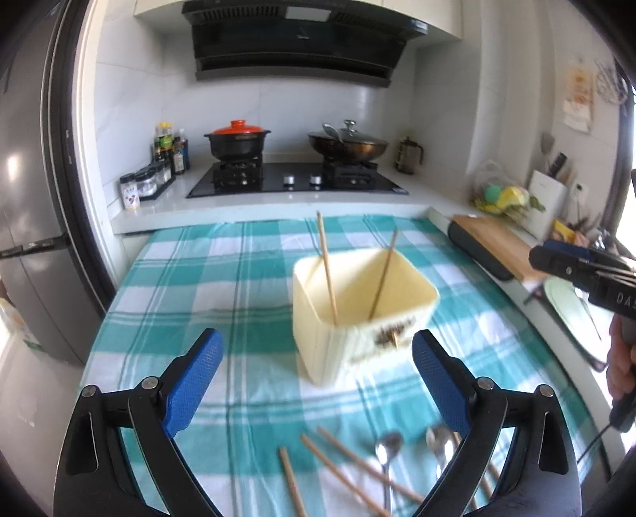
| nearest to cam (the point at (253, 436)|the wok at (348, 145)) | point at (253, 436) |
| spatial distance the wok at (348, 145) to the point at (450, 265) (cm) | 50.3 |
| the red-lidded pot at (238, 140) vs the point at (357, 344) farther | red-lidded pot at (238, 140) |
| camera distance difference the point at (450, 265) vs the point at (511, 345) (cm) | 21.2 |
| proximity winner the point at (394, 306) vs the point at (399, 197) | point at (394, 306) |
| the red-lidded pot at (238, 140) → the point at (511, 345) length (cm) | 93.2 |
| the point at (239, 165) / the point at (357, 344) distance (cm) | 77.5 |
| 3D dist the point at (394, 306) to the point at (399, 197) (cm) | 53.9 |
